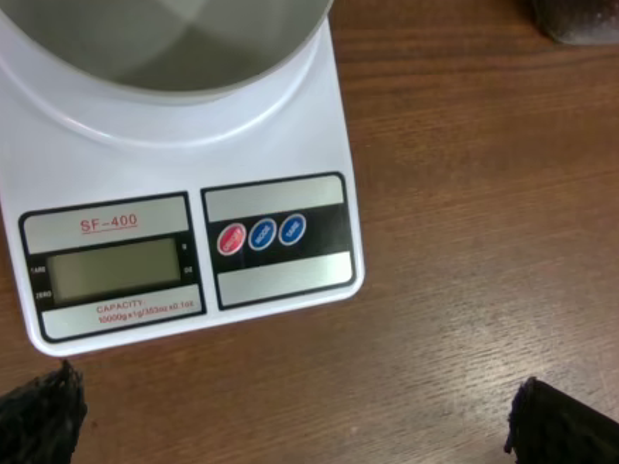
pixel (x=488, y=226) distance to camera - 26.8 cm
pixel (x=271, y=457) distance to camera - 22.6 cm
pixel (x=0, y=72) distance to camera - 18.3 cm
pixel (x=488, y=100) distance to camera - 27.3 cm
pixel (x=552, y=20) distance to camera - 27.4 cm
